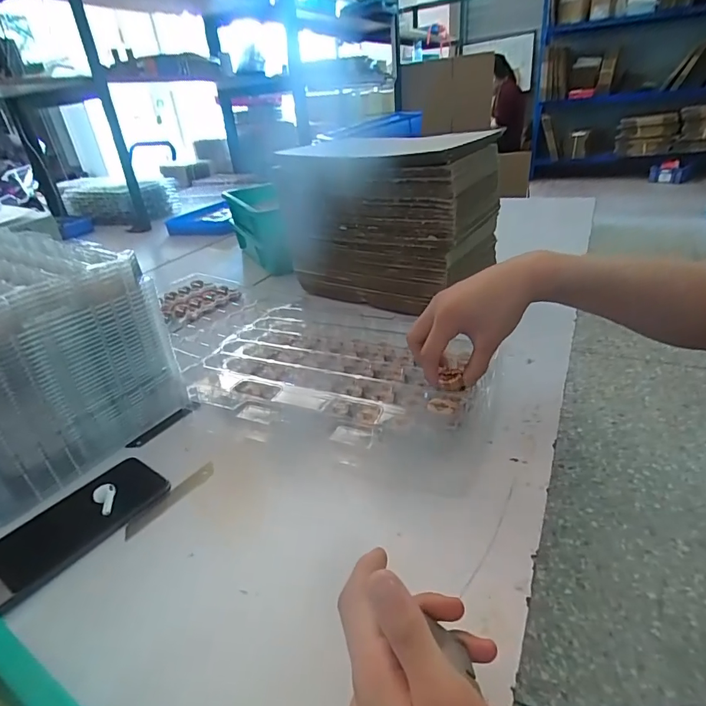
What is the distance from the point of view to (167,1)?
1538 mm

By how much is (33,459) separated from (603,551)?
1240 millimetres

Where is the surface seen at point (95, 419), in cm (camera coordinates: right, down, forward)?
(-27.6, 7.1, 46.6)

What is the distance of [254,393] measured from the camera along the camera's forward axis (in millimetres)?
514

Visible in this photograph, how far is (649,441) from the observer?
1415 millimetres

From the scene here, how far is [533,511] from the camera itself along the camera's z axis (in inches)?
14.71

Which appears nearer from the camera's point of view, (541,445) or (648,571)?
(541,445)

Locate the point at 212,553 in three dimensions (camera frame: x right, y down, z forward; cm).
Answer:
(-11.9, 17.0, 36.8)

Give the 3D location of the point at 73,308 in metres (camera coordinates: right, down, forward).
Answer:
(-0.269, -0.043, 0.419)

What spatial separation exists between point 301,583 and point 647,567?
1112mm

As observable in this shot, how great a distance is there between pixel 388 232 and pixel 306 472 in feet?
1.289

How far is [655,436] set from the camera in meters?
1.426

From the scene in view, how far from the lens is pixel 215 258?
1.164 metres

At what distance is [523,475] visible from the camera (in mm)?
409

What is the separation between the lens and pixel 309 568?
35.0cm

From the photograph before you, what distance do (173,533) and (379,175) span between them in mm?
508

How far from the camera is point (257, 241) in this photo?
934mm

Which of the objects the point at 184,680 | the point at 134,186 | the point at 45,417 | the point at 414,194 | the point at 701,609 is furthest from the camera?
the point at 134,186

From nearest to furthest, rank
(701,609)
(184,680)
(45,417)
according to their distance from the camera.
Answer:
(184,680)
(45,417)
(701,609)

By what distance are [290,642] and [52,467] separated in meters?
0.302

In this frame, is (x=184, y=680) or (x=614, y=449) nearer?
(x=184, y=680)

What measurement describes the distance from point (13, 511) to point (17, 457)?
0.176 feet

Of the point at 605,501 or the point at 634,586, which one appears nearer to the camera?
the point at 634,586
